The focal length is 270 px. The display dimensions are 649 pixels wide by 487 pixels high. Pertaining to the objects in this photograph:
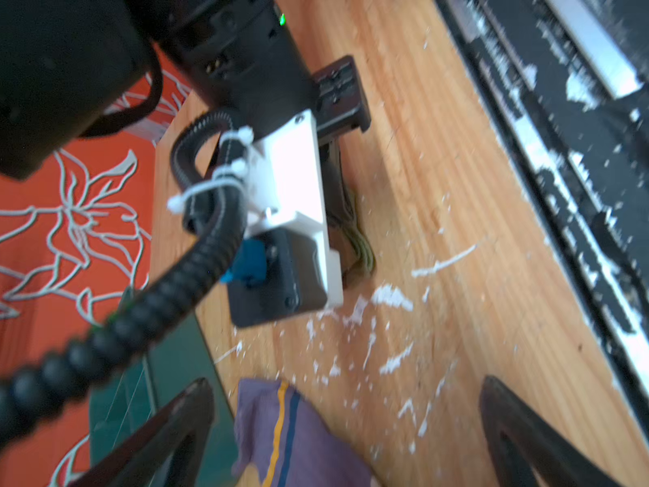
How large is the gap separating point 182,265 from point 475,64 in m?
0.236

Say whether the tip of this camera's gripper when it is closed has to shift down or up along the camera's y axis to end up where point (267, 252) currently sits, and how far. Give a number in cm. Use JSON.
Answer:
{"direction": "up", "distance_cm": 4.5}

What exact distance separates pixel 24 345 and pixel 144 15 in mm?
653

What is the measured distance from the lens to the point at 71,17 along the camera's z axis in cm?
8.2

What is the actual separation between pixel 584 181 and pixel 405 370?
161mm

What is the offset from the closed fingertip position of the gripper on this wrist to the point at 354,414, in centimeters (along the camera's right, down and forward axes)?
(2.0, 8.4, 13.3)

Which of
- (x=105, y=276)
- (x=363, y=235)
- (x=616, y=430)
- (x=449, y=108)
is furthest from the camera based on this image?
(x=105, y=276)

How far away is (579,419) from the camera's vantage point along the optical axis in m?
0.134

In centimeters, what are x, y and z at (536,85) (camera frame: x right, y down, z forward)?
(13.9, -9.6, 16.6)

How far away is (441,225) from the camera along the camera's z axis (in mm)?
196

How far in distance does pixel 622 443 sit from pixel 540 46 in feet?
0.708

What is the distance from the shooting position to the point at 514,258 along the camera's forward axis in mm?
161

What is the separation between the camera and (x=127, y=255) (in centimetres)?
66.4

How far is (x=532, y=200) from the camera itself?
0.159 metres

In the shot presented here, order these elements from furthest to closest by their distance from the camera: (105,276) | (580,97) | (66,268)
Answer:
(105,276) → (66,268) → (580,97)

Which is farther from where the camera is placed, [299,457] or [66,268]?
[66,268]

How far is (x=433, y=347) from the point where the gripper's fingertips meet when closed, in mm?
120

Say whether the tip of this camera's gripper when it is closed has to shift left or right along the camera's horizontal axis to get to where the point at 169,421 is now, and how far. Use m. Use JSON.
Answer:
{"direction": "left", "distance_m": 0.047}

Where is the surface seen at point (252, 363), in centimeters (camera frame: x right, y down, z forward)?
(-8.5, 13.3, 33.8)

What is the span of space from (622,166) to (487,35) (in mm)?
126

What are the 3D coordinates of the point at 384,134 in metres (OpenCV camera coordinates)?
(0.055, -0.092, 0.241)

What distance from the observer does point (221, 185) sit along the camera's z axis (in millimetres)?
99

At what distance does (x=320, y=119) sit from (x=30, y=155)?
0.109m

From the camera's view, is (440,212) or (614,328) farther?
(440,212)

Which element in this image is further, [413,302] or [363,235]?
[363,235]

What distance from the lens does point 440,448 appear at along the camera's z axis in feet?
0.590

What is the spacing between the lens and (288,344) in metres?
0.296
